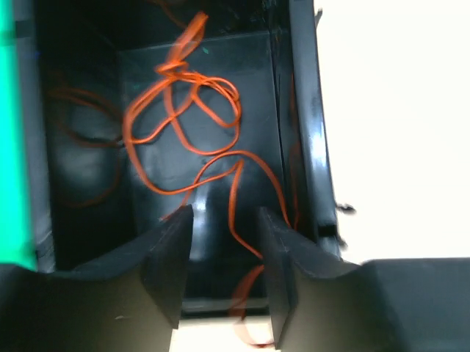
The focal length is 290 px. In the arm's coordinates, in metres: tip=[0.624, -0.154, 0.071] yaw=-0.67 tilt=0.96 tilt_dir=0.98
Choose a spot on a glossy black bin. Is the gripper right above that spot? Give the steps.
Glossy black bin: pixel (103, 47)
Going straight down, the gripper lands at: (233, 209)
Error right in the picture ≈ -0.072 m
Error up in the picture ≈ 0.096 m
Picture right, in the arm's axes = (cos(yaw), sin(yaw)) = (cos(-0.67), sin(-0.67)) = (0.784, -0.621)
Picture up, in the arm's axes = (-sin(yaw), cos(yaw)) = (0.621, 0.784)
Move = error right × picture right + error up × picture up = -0.072 × (0.784, -0.621) + 0.096 × (0.621, 0.784) = (0.003, 0.120) m
Goal = tip + move = (0.624, -0.154) + (0.003, 0.120) = (0.627, -0.034) m
Length of the move = √(0.003² + 0.120²) = 0.120 m
Lined up (within 0.02 m)? 0.120 ≥ 0.02, so no
